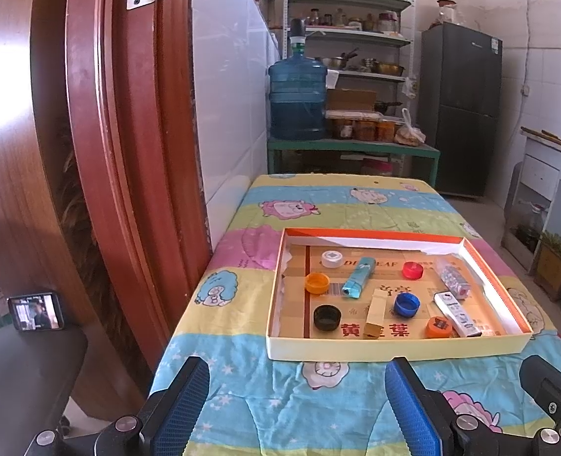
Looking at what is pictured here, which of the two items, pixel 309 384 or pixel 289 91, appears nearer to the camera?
pixel 309 384

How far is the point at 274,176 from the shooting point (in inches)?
33.59

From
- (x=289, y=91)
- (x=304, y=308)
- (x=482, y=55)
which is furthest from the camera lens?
(x=482, y=55)

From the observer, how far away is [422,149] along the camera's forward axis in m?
1.30

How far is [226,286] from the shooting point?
15.30 inches

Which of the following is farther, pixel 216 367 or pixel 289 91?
pixel 289 91

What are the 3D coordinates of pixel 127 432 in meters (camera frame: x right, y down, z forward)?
(-0.042, 0.051, 0.059)

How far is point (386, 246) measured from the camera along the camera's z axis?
460 mm

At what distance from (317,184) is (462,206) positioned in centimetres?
190.5

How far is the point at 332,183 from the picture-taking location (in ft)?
2.58

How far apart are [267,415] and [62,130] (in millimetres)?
452

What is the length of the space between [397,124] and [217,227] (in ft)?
4.04

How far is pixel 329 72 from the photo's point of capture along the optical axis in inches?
60.50

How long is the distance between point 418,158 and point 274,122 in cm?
167.7

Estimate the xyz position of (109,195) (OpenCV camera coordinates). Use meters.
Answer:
(-0.219, -0.049, 0.347)

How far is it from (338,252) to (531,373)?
1.111 feet

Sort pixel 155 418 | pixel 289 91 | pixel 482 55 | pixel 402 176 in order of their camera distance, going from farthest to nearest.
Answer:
pixel 402 176
pixel 482 55
pixel 289 91
pixel 155 418

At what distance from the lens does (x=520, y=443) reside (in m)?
0.05

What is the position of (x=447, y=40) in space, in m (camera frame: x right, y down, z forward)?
(1.199, -1.498, 1.735)

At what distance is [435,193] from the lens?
747 mm

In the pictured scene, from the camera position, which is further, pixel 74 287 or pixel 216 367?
pixel 74 287

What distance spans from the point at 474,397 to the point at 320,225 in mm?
386

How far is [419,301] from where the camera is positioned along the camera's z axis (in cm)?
32.6
